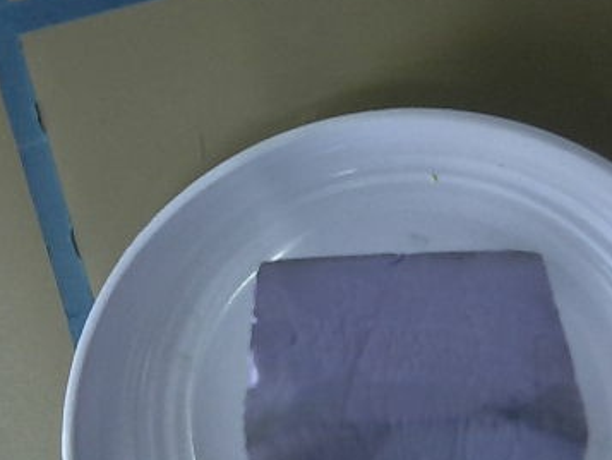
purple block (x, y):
(x=403, y=400)
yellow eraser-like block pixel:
not in the image
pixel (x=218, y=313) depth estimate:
9.3 inches
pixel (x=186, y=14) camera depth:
9.1 inches
